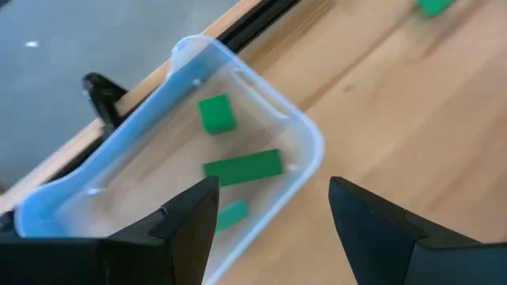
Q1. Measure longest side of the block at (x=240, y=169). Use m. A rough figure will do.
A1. ~0.07 m.

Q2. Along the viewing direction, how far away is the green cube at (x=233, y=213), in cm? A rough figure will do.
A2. ~26 cm.

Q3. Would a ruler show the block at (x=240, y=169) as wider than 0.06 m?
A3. No.

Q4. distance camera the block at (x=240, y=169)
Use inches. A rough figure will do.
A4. ~10 in.

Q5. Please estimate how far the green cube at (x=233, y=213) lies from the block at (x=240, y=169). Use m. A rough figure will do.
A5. ~0.05 m.

